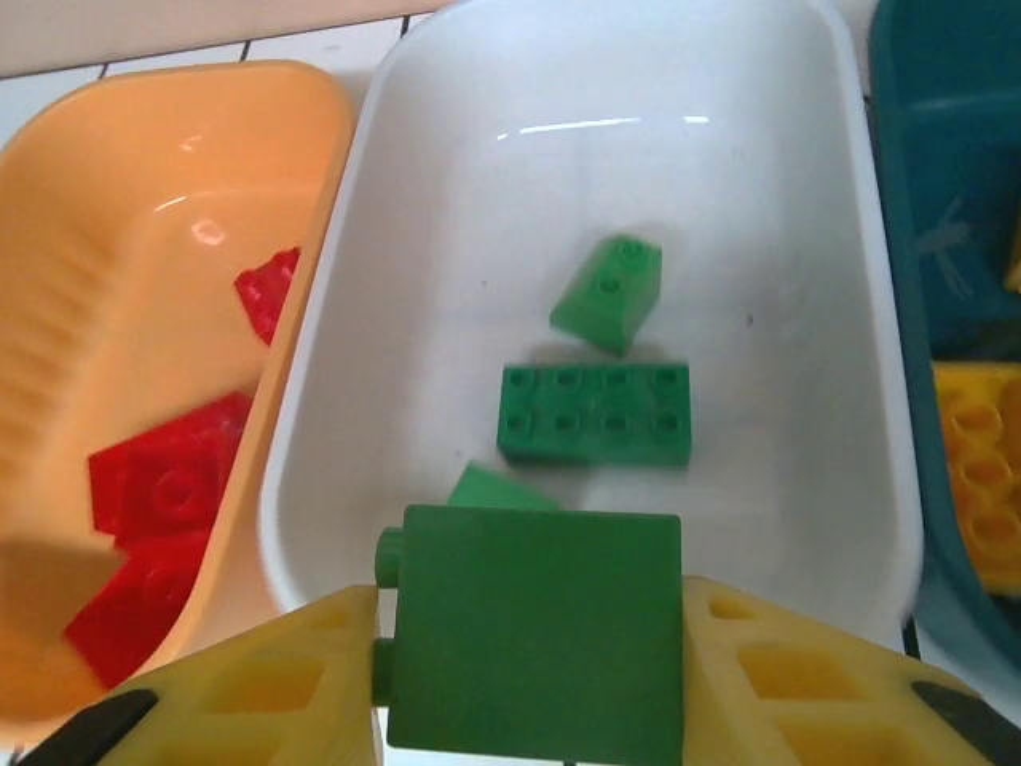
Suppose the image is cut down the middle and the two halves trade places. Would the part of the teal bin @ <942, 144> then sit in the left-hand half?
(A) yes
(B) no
(A)
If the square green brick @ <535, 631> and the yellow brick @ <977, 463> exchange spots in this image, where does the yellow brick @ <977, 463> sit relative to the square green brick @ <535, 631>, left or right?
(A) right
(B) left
(B)
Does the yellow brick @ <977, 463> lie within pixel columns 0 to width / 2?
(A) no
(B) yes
(A)
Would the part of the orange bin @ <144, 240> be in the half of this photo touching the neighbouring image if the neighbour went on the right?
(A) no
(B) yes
(A)
